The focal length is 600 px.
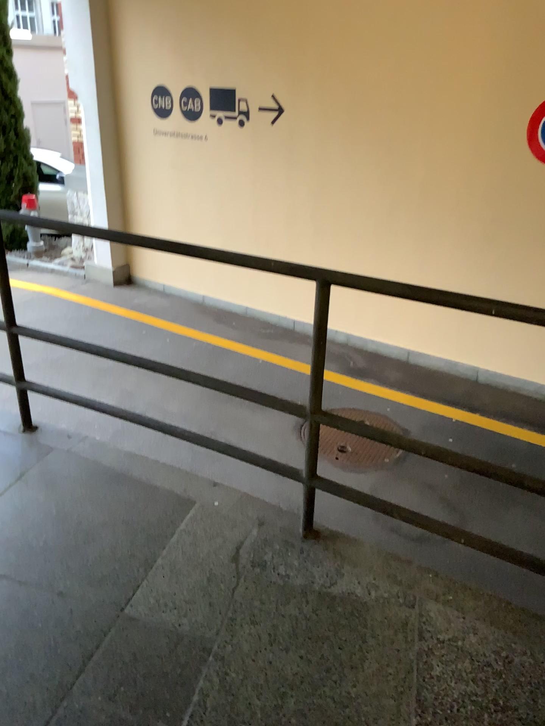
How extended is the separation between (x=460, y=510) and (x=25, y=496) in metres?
2.42

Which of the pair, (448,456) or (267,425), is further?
(267,425)

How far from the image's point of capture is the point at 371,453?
4.16m

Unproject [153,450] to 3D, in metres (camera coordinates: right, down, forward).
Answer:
(-0.74, 0.60, 3.78)

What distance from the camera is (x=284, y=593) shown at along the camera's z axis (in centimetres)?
181

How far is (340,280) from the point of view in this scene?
1.60 meters

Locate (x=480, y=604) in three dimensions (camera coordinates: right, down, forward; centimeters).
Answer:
(63, 76, 182)

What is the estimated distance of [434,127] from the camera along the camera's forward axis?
4.76 metres

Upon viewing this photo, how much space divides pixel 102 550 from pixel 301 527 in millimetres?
669

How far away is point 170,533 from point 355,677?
772 mm

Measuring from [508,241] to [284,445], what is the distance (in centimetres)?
238

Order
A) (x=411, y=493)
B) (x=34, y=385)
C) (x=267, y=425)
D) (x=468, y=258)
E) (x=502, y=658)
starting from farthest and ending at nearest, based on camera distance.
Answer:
(x=468, y=258), (x=267, y=425), (x=411, y=493), (x=34, y=385), (x=502, y=658)

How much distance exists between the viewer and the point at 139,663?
5.18 ft

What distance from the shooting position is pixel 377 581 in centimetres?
186

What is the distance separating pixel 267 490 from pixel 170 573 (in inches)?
63.2

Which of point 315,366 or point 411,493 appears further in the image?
point 411,493

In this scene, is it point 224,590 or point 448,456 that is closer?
point 448,456

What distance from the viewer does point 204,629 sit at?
5.52 feet

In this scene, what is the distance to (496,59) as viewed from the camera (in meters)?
4.28

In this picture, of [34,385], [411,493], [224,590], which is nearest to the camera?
[224,590]

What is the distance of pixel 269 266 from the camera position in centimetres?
181

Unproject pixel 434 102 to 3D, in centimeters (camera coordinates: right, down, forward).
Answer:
(128, -198, 470)

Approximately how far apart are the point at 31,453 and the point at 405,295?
170 cm
